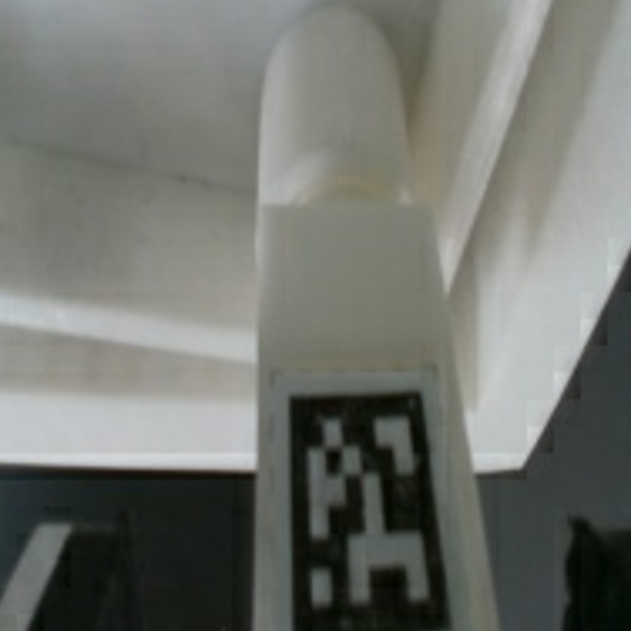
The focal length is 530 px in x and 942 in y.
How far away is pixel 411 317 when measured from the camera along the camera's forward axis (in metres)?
0.086

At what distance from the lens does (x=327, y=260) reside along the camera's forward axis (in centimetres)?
8.9

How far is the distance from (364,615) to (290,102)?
6.3 centimetres

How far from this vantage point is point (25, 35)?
4.56 inches

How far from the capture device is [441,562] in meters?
0.071

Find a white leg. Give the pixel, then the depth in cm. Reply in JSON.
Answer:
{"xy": [357, 320], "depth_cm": 8.5}

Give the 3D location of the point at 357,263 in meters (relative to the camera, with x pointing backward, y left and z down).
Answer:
(-0.089, -0.007, -0.005)

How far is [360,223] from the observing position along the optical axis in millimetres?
92

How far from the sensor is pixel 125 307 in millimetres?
123

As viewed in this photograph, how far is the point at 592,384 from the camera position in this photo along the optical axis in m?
0.187

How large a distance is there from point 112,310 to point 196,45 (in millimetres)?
39

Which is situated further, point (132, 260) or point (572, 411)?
point (572, 411)

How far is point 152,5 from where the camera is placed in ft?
0.371

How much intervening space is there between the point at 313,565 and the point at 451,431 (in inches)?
0.94

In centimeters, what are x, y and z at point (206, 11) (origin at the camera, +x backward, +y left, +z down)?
(-11.4, 2.4, -3.7)

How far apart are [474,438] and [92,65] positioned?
11.2 cm

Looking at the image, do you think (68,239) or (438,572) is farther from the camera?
(68,239)

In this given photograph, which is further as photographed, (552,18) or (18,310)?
(18,310)
